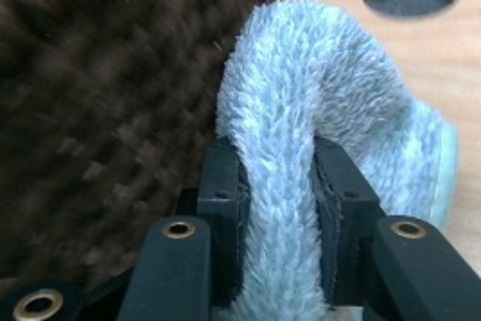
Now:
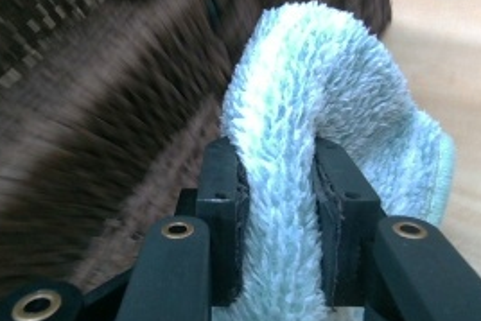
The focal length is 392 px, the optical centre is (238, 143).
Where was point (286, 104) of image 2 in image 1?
moved
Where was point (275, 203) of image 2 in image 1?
moved
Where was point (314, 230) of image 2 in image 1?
moved
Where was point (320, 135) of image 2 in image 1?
moved
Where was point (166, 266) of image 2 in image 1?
on the gripper
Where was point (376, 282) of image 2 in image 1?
on the gripper
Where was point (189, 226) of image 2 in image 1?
on the gripper
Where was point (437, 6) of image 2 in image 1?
[390, 35]
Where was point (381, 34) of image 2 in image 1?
hidden
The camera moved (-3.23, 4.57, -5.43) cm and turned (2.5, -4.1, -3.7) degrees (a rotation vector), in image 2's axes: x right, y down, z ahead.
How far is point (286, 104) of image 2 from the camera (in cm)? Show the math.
Match in image 1: it moved, so can't triangulate
Estimated depth ≈ 8.9 cm
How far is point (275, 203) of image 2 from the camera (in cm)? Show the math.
Match in image 1: it moved, so can't triangulate
Estimated depth ≈ 8.2 cm
